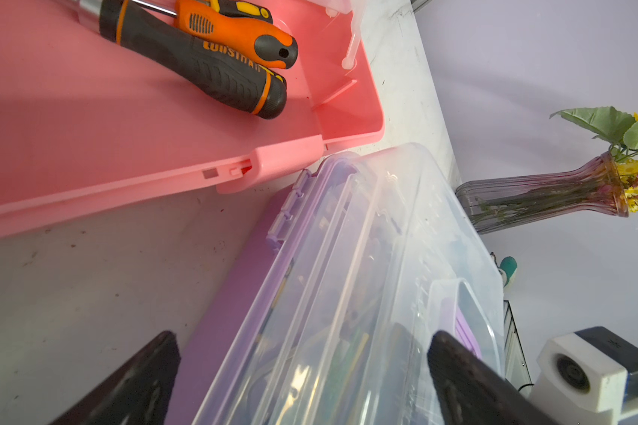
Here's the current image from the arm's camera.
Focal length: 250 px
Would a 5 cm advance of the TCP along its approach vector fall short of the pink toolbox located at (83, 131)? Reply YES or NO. YES
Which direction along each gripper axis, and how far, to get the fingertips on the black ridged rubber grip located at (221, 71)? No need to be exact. 6 cm to the left, then 9 cm up, then 12 cm forward
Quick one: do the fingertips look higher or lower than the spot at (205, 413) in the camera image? higher
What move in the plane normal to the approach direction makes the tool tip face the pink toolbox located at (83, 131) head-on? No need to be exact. 12 cm to the left, then 6 cm up
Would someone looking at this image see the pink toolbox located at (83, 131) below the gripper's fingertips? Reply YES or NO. NO
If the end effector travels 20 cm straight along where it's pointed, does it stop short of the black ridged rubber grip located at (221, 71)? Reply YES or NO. NO
